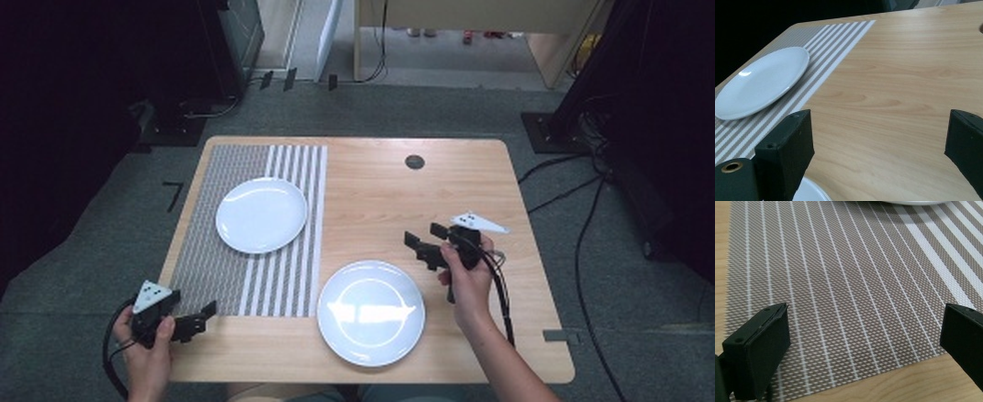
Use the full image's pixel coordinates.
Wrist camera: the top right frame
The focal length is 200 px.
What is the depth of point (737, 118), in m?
0.329
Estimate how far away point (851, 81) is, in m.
0.304
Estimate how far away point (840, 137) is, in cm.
23.5
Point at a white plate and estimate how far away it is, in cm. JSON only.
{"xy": [761, 83], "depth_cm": 40.8}
